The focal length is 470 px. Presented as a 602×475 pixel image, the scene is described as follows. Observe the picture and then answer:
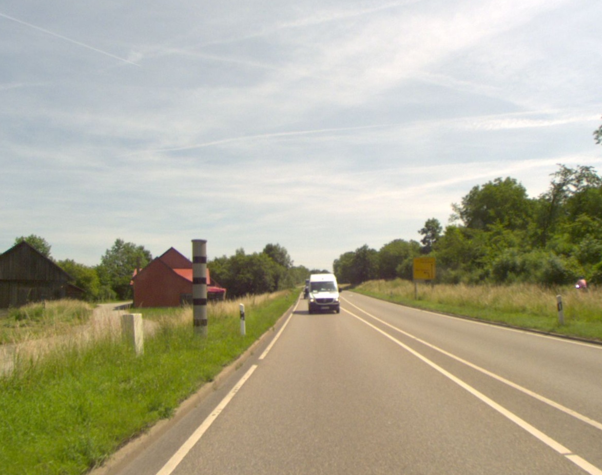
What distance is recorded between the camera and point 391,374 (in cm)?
869

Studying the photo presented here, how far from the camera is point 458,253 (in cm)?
6557

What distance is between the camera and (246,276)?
3044 inches

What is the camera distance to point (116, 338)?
972cm

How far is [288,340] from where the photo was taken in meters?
15.2

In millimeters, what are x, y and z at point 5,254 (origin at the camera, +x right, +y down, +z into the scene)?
(-36465, 2461, 59958)

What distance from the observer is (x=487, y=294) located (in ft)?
86.2

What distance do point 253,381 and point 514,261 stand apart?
44324 mm

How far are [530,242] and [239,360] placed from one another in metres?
60.6

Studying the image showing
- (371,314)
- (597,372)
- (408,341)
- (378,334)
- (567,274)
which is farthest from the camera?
(567,274)

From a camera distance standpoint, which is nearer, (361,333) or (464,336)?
(464,336)

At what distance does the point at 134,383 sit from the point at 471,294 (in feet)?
82.1

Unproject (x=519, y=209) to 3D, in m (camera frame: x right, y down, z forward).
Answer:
(33.82, -4.14, 71.43)

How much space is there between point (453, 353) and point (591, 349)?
3426 millimetres

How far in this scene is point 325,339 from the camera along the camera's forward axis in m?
15.3

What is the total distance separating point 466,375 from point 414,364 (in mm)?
1410

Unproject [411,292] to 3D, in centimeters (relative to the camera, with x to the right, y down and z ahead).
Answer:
(1132, 559, 4612)

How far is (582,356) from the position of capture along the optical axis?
1001 centimetres

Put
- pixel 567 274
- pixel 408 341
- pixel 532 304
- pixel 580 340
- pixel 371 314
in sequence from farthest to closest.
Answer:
pixel 567 274, pixel 371 314, pixel 532 304, pixel 408 341, pixel 580 340

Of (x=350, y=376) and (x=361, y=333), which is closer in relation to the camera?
(x=350, y=376)

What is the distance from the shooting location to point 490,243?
217ft

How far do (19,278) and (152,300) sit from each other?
655 inches

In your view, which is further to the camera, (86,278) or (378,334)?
(86,278)
